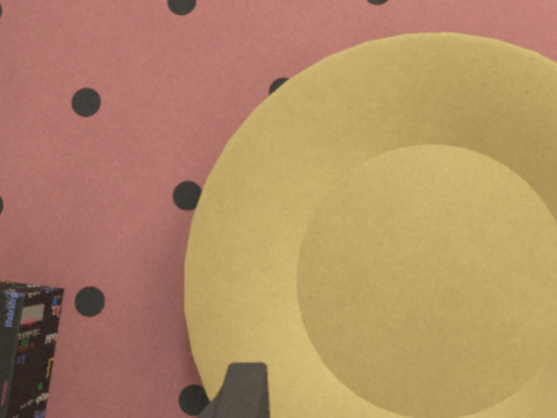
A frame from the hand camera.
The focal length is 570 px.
### what's the forward distance to the plate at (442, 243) from the fingertips along the gripper's pointing direction
[inches] No need to be exact.
5 inches

### Would the gripper have to move left or right to meet the surface at (20, 55)?
left

### How far to the side of the end effector does the surface at (276, 249) lie? [inches] No need to be exact.
left by 2 inches

### How long is a straight line from the fingertips to the surface at (551, 405)? [inches] No need to be exact.
6 inches

